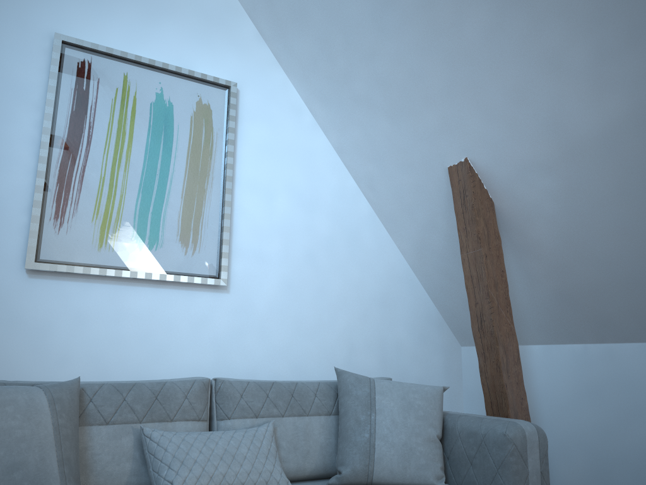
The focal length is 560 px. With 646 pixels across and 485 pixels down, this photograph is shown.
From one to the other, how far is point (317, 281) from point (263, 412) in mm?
1132

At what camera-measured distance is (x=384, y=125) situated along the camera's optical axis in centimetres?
315

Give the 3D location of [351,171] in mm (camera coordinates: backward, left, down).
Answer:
(-3582, -180, -454)

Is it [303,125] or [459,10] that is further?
[303,125]

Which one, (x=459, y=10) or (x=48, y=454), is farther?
(x=459, y=10)

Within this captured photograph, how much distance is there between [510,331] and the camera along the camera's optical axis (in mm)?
2813

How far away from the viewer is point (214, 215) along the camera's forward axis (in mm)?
3042

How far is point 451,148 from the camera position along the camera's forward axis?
291 cm

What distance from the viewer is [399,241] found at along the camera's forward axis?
365cm

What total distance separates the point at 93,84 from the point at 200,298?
1.21 m

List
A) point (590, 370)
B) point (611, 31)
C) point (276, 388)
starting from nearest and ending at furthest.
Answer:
1. point (611, 31)
2. point (276, 388)
3. point (590, 370)

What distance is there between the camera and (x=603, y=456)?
9.46 feet

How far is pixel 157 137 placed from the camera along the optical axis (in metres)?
2.95

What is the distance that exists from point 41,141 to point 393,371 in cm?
236

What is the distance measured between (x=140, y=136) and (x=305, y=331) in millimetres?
1399

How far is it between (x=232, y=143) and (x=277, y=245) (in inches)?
25.0

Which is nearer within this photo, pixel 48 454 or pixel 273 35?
pixel 48 454

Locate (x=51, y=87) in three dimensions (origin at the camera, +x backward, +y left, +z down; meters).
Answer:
(-2.72, 1.32, -0.75)

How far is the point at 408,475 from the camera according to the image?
2.23m

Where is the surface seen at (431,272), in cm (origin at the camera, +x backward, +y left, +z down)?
(-360, -70, 19)

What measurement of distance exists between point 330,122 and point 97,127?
1.35 meters

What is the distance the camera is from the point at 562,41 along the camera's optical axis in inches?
87.4

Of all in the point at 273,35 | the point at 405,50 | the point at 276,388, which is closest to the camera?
the point at 276,388
